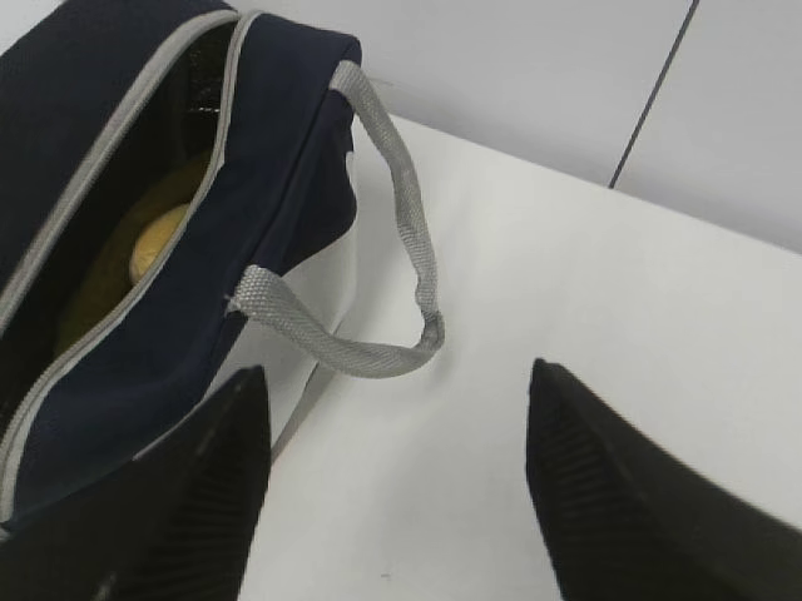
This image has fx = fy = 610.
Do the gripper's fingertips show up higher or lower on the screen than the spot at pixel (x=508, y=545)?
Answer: Higher
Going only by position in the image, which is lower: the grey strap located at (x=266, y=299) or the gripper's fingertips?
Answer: The gripper's fingertips
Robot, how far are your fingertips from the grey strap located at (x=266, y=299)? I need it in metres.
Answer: Approximately 0.12 meters
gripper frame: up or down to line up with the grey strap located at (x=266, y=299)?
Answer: Down
